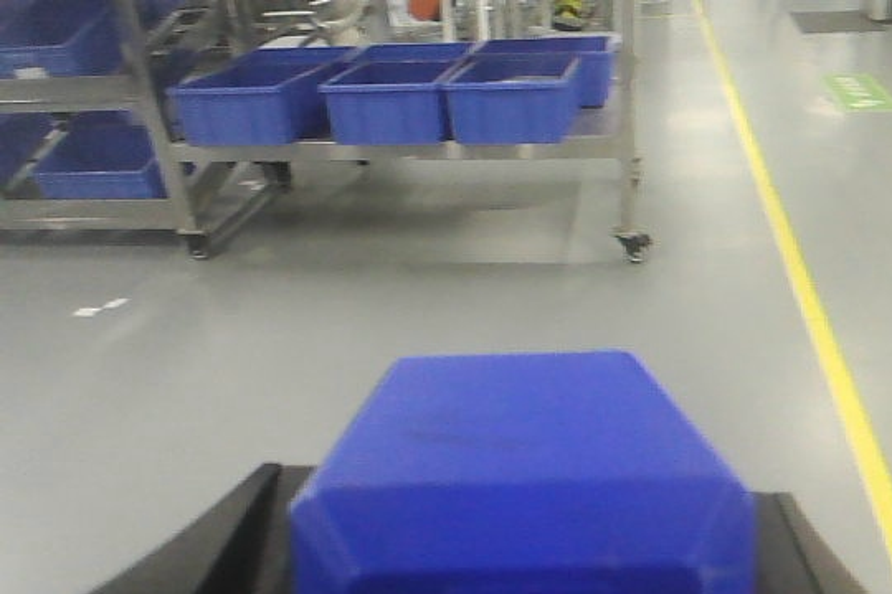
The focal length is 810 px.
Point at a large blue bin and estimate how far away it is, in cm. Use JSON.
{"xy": [522, 537], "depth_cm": 7.5}
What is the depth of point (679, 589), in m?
0.071
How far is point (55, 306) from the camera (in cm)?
249.0
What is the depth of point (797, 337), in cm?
204.7
